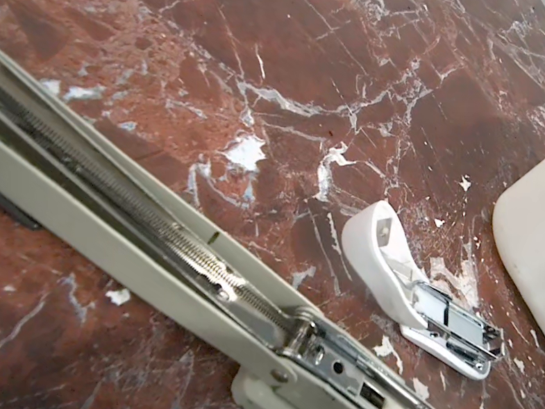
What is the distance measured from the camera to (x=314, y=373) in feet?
0.482

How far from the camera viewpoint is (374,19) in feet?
1.050

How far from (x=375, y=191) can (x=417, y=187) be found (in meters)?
0.035

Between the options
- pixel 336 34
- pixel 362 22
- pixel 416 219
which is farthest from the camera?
pixel 362 22

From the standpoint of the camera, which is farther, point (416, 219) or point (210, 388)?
point (416, 219)

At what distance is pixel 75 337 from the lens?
15.1 centimetres

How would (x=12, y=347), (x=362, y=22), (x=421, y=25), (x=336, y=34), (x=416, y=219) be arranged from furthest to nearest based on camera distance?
(x=421, y=25), (x=362, y=22), (x=336, y=34), (x=416, y=219), (x=12, y=347)

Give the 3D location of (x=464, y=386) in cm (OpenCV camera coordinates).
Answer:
(9.3, 8.3, 21.1)

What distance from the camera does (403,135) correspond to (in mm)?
277

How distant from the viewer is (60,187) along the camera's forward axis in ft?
0.460

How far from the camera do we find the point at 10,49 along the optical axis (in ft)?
0.598

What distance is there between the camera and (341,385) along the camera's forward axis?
152 millimetres

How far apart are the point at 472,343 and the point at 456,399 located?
0.026m

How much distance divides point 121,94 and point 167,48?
0.034 meters

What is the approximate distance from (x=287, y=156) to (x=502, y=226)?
0.475 ft

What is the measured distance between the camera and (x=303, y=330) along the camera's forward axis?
15.7cm

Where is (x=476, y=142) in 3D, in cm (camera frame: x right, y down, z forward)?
(15.1, -4.3, 32.1)

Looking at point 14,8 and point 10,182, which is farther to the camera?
point 14,8

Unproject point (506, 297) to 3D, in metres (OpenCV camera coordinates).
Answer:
(0.141, 0.053, 0.258)

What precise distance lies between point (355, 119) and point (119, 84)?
0.396 ft

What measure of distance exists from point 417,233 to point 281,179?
0.083 m

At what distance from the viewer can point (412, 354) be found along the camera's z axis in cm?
20.5

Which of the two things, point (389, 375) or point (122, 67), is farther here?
point (122, 67)
